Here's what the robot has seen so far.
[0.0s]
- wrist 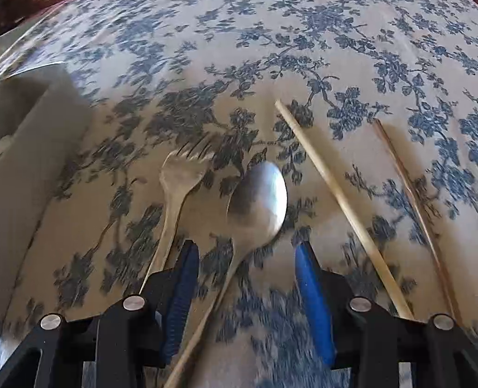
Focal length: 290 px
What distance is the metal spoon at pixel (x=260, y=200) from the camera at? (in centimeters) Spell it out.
fifteen centimetres

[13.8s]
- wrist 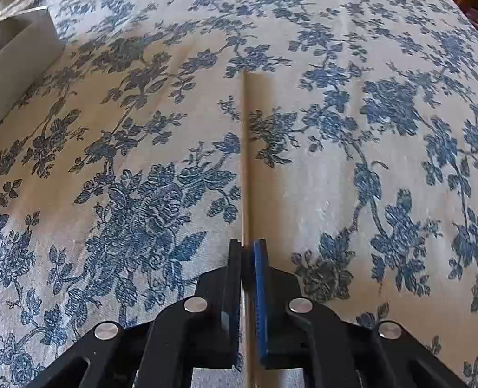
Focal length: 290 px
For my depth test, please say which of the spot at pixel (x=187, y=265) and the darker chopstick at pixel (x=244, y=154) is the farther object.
the darker chopstick at pixel (x=244, y=154)

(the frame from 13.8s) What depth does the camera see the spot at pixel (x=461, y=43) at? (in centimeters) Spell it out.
twenty-six centimetres

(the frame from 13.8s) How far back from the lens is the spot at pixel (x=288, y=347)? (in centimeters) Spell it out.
seven centimetres

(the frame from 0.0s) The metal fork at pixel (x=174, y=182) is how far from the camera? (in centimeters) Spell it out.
sixteen centimetres

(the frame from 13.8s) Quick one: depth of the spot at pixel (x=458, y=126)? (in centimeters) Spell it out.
seventeen centimetres

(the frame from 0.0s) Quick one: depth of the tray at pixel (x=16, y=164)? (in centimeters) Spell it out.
fourteen centimetres

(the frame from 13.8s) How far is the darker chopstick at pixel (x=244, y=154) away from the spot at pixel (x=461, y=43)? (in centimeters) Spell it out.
thirty-six centimetres

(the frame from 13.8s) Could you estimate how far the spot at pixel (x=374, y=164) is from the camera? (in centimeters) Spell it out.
sixteen centimetres

